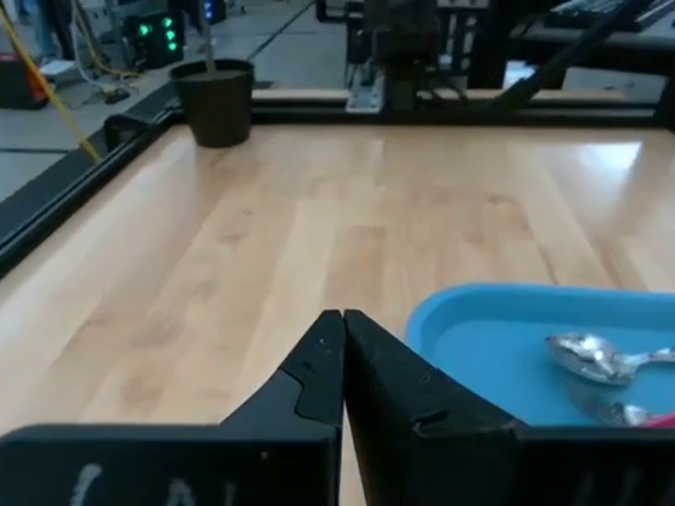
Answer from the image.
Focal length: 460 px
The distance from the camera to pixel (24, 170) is 259 centimetres.
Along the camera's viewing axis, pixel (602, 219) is 47 centimetres out.
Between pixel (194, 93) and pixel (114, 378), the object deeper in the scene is pixel (194, 93).
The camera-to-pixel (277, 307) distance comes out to 37 centimetres.
